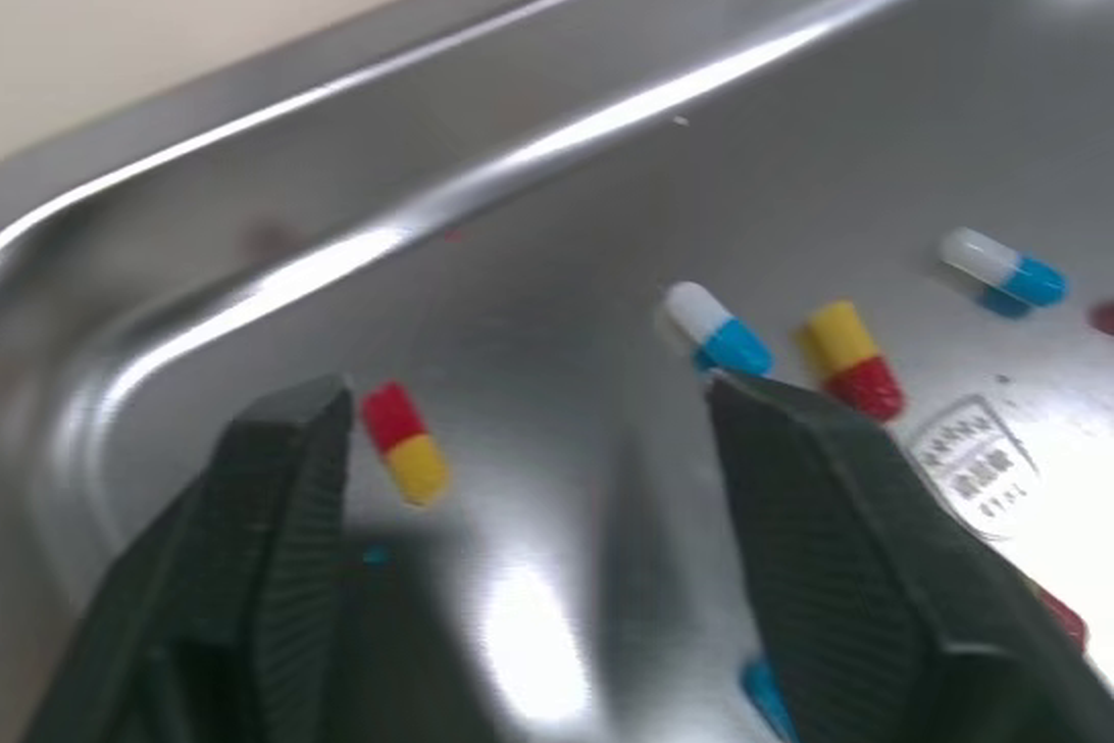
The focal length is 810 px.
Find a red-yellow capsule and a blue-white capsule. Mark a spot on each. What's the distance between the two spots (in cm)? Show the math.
Red-yellow capsule: pixel (413, 458), depth ≈ 12.0 cm
Blue-white capsule: pixel (1002, 268), depth ≈ 14.3 cm
Gap across the image ≈ 10.9 cm
Depth gap = 14.3 − 12.0 = 2.3 cm
Distance = √(gap across the image² + depth gap²) = √(10.9² + 2.3²) = 11.1 cm
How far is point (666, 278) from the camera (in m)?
0.14
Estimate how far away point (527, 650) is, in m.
0.11
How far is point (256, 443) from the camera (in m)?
0.08
